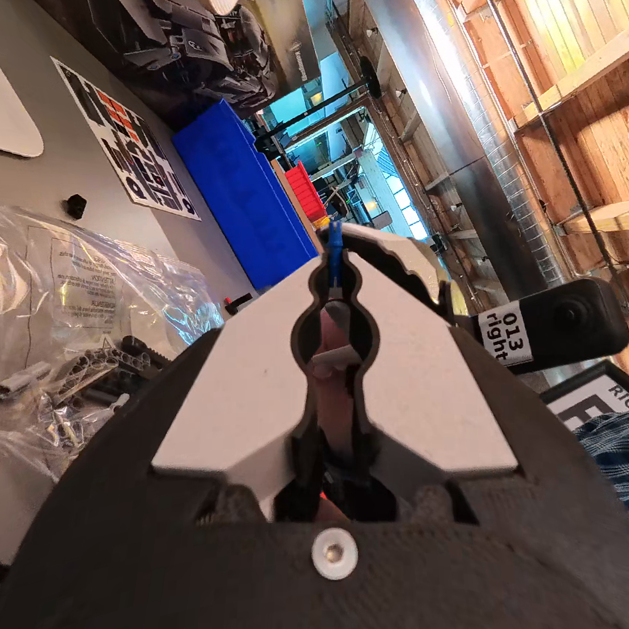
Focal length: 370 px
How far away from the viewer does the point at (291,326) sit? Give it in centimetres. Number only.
9.6
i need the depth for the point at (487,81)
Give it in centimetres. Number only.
351.4
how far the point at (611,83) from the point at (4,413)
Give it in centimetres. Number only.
417.2
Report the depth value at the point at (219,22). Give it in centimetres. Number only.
46.0
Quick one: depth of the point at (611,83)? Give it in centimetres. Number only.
280.7
